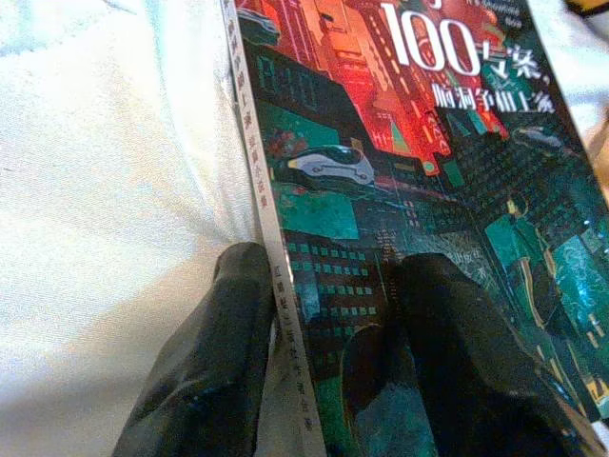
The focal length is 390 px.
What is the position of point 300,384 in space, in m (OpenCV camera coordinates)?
(-0.002, 0.035, 0.087)

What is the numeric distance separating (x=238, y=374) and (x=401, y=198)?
6.8 cm

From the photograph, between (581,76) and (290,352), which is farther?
(581,76)

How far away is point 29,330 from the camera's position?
0.244 ft

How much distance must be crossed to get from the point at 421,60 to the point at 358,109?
0.037m

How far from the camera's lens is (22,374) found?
7.3 cm

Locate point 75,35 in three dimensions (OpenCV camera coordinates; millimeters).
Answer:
(-55, -46, 91)

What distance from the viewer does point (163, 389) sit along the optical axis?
6.2 cm

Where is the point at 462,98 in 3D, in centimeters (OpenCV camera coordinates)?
(5.3, -4.6, 13.3)

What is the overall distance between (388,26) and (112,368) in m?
0.126

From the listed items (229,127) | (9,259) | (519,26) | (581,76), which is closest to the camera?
(9,259)

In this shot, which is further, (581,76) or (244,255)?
(581,76)

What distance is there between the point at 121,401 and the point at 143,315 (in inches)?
0.68

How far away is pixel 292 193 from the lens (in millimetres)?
93

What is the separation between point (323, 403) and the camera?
8.3 centimetres

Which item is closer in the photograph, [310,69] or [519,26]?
[310,69]

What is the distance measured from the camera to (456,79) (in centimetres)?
13.4

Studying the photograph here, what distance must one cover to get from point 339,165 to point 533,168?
3.23 inches

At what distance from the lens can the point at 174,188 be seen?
92 millimetres

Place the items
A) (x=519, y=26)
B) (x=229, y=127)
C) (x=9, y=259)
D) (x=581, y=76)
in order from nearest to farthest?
1. (x=9, y=259)
2. (x=229, y=127)
3. (x=519, y=26)
4. (x=581, y=76)

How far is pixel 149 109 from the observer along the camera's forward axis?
0.309ft

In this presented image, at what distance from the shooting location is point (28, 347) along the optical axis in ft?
0.242

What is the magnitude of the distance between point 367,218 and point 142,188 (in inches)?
2.18
